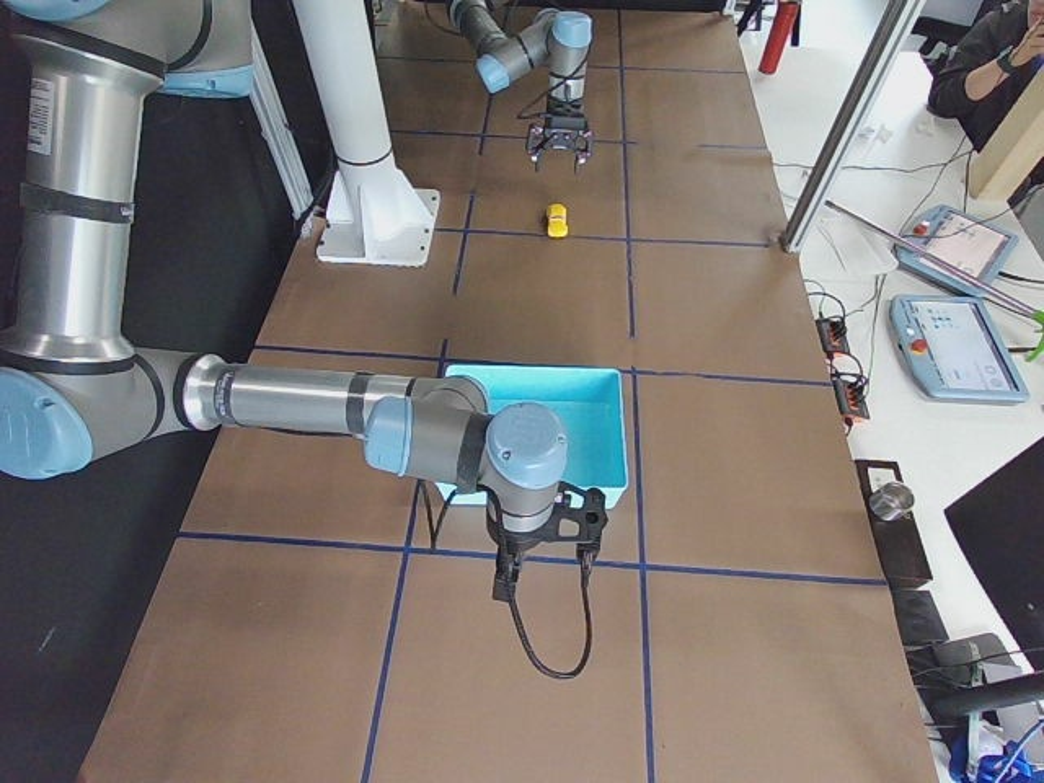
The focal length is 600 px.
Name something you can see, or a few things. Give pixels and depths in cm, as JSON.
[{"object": "yellow beetle toy car", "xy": [557, 212], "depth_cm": 147.1}, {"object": "red fire extinguisher", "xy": [770, 61], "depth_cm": 208.7}, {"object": "aluminium frame post", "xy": [898, 25], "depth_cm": 101.7}, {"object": "silver metal cup", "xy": [888, 501], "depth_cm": 108.3}, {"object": "black monitor corner", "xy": [1000, 521], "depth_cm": 89.9}, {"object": "silver metal rod", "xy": [938, 260], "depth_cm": 149.9}]
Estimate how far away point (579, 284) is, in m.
1.380
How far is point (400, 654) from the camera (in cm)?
93.1
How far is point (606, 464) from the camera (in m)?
1.114
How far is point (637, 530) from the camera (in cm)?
104.2
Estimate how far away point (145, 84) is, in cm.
56.6
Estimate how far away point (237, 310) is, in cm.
138.6
